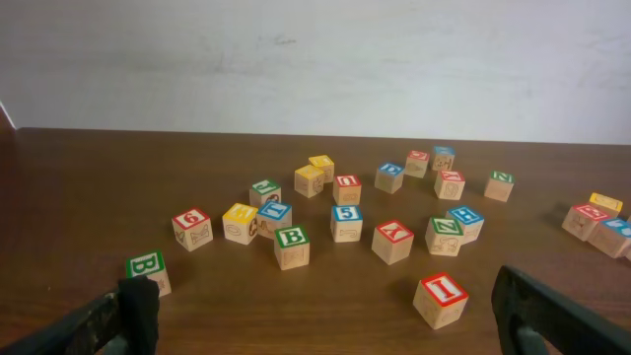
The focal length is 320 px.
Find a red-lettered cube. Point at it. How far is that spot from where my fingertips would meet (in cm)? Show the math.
Where the fingertips would meet: at (312, 291), depth ≈ 9.5 cm
Red-lettered cube: at (584, 217), depth ≈ 37.5 cm
Ahead = object depth − fingertip depth = 37.5 − 9.5 = 28.0 cm
Right of the fingertips ≈ 31.8 cm
Down from the fingertips ≈ 1.3 cm
Total distance = √(ahead² + right² + down²) = √(28.0² + 31.8² + 1.3²) = 42.4 cm
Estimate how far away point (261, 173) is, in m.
0.492
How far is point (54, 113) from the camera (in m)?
0.591
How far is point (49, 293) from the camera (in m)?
0.291
